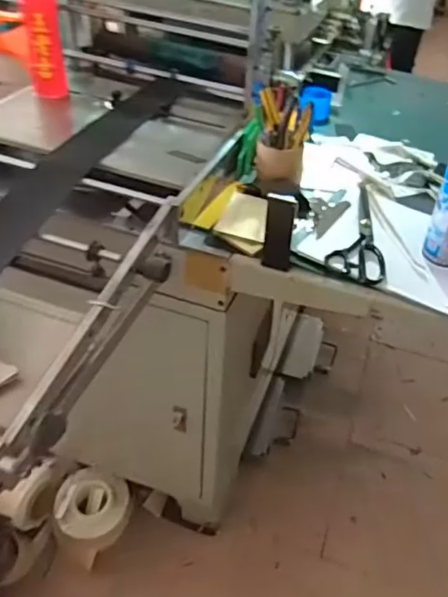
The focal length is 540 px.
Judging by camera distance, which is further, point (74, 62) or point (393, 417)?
point (393, 417)

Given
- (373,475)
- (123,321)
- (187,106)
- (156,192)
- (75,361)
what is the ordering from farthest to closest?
(373,475)
(187,106)
(156,192)
(123,321)
(75,361)

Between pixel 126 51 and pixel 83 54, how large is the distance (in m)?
0.136

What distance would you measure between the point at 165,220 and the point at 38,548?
95.6cm

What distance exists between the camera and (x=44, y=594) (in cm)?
131.1

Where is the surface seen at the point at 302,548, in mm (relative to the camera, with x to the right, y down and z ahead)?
(201, 620, 1412)

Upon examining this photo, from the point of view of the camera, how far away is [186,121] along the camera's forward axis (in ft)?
3.142

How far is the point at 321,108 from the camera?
1.138 m

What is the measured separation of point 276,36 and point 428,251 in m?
0.522

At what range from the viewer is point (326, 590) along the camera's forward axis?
1.346 metres

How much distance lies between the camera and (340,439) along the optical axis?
1.645 metres

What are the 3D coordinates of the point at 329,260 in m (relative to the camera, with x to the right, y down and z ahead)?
(0.155, -0.056, 0.776)

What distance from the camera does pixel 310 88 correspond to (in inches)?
44.77

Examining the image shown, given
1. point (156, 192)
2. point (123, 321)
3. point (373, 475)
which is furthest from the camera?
point (373, 475)

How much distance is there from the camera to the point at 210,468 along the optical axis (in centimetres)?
117.3

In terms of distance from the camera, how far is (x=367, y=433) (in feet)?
5.450

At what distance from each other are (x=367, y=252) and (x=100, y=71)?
71.3 centimetres

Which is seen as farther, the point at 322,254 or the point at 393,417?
the point at 393,417

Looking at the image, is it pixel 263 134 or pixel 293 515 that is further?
pixel 293 515

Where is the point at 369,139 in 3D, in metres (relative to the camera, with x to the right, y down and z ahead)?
(0.298, -0.325, 1.056)

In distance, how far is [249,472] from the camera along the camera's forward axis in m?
1.528

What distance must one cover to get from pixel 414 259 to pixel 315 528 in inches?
36.61

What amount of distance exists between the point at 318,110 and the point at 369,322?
3.304 ft
